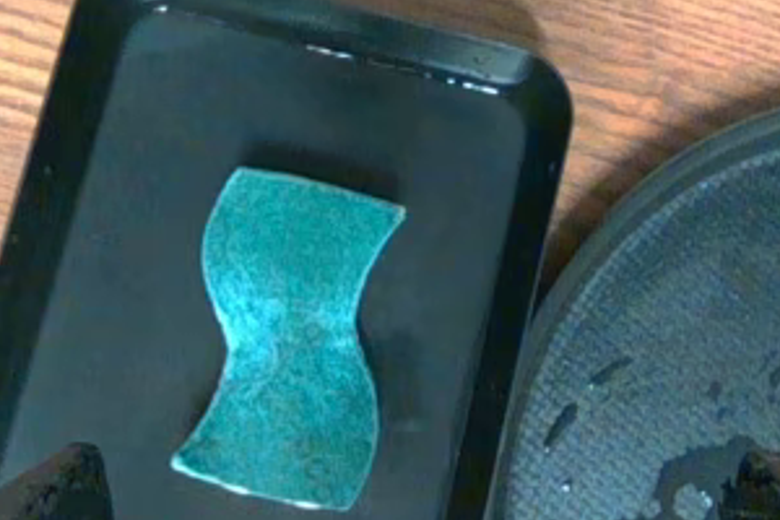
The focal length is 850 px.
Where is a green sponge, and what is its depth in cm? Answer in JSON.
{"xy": [284, 440], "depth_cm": 30.1}
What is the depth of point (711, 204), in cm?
35.8
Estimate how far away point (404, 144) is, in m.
0.349
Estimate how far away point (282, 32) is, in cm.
34.8
